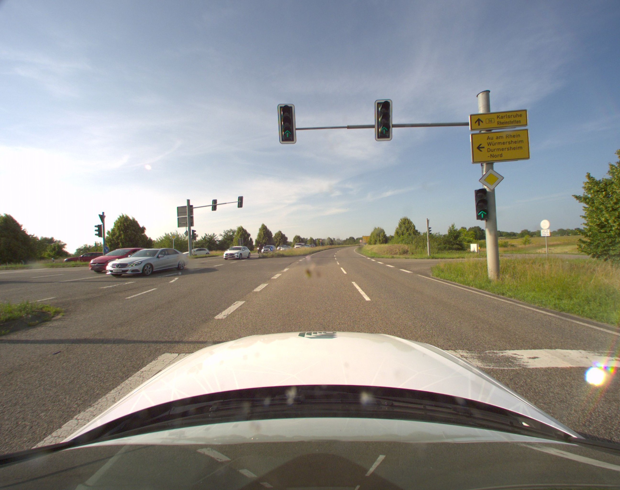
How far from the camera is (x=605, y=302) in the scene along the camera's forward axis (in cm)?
505

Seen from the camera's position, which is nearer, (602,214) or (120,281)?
(120,281)

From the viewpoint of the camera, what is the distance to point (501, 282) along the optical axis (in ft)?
26.4

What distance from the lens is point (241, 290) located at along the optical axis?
7.91m

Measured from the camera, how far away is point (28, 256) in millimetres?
35073

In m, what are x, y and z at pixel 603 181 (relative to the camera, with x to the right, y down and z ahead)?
(14.46, -3.06, 11.59)

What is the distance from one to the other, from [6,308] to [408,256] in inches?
1083

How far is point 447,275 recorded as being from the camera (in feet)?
33.5

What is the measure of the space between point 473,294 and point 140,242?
4612cm

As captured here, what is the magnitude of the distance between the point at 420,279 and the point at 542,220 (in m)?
12.1

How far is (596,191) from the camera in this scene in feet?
38.4

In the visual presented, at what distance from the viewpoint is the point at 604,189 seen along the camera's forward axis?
11.3 meters

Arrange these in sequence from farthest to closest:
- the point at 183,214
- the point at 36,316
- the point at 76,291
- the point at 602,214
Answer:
1. the point at 183,214
2. the point at 602,214
3. the point at 76,291
4. the point at 36,316

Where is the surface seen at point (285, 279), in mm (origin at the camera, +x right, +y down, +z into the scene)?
(-1279, 1584, 10310)

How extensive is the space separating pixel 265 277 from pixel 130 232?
3926cm

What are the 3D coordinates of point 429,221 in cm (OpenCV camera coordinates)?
(1202, -223, 2422)

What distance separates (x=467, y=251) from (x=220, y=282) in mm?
28949

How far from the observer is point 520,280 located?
7.65 metres

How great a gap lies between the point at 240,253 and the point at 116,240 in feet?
87.3

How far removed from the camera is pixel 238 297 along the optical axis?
22.4 ft

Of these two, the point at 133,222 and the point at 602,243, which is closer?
the point at 602,243

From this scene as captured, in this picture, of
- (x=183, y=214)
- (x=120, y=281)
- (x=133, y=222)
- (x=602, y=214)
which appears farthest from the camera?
(x=133, y=222)

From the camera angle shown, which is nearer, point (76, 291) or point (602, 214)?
point (76, 291)
